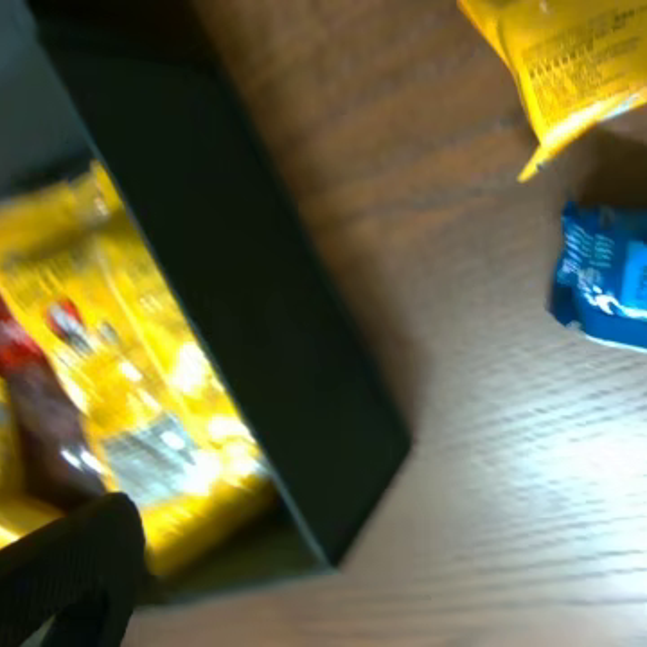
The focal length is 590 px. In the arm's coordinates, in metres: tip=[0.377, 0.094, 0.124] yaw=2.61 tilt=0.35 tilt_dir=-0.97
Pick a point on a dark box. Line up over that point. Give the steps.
Dark box: at (0, 90)
Going straight down, the gripper lands at: (524, 319)
Error right in the image ≈ -0.144 m
Error up in the image ≈ 0.078 m
Image right, in the arm's axes = (cos(yaw), sin(yaw)) = (cos(2.61), sin(2.61)) = (-0.862, 0.507)
Image up, in the arm's axes = (-sin(yaw), cos(yaw)) = (-0.507, -0.862)
Move = error right * image right + error up * image up = -0.144 * (-0.862, 0.507) + 0.078 * (-0.507, -0.862) = (0.085, -0.140) m
Target = tip + move = (0.377, 0.094) + (0.085, -0.140) = (0.462, -0.046) m
Distance to move = sqrt(0.085^2 + (-0.140)^2) = 0.164 m
Lined up before the move (within 0.02 m)? 0.164 >= 0.02, so no
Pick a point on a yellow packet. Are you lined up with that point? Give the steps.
Yellow packet: at (602, 56)
Going straight down, the gripper lands at: (524, 319)
Error right in the image ≈ 0.021 m
Error up in the image ≈ 0.084 m
Image right, in the arm's axes = (cos(yaw), sin(yaw)) = (cos(2.61), sin(2.61)) = (-0.862, 0.507)
Image up, in the arm's axes = (-sin(yaw), cos(yaw)) = (-0.507, -0.862)
Move = error right * image right + error up * image up = 0.021 * (-0.862, 0.507) + 0.084 * (-0.507, -0.862) = (-0.061, -0.062) m
Target = tip + move = (0.377, 0.094) + (-0.061, -0.062) = (0.316, 0.032) m
Distance to move = sqrt((-0.061)^2 + (-0.062)^2) = 0.087 m
Lined up (within 0.02 m)? 0.087 >= 0.02, so no
